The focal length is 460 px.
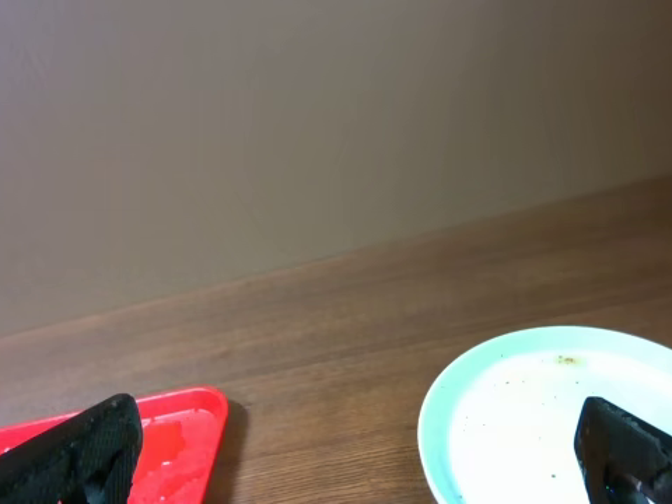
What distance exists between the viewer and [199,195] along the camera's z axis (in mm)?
602

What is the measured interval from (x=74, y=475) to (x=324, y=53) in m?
0.530

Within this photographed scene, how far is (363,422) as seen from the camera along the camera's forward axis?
1.134ft

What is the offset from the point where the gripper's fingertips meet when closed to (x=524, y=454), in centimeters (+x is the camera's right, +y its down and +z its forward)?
(11.1, 9.0, 17.7)

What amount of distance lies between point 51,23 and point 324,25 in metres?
0.307

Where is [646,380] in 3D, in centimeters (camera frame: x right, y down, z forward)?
(20.8, 8.6, 29.3)

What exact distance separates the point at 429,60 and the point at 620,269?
0.314 m

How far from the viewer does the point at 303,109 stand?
55.8 centimetres

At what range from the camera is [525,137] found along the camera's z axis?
0.568 meters

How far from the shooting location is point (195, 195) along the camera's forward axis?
0.602 meters

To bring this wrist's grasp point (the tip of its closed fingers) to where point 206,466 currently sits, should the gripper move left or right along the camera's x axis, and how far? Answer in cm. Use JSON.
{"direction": "left", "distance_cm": 10.1}

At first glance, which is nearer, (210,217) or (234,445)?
(234,445)

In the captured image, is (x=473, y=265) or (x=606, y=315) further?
(x=473, y=265)

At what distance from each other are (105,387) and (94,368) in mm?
52

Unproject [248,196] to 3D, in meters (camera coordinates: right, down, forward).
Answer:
(-0.114, -0.073, 0.602)

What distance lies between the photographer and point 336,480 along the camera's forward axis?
0.304m

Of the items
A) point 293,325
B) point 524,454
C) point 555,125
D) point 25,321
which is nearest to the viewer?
point 524,454

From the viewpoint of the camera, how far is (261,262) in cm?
64.0

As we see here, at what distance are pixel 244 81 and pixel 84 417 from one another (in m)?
0.523

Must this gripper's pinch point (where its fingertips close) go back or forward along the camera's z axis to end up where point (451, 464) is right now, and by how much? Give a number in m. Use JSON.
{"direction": "forward", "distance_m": 0.181}

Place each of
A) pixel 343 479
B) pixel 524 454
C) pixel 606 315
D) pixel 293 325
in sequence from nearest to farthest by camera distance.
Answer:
pixel 524 454
pixel 343 479
pixel 606 315
pixel 293 325

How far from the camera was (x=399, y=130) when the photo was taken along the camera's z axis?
56.6 centimetres

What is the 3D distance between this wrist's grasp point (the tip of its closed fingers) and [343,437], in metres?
0.263

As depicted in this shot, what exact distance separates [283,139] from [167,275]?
0.255 metres

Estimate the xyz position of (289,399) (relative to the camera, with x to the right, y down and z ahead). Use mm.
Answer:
(-40, 126, 392)

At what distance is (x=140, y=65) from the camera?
0.540 meters
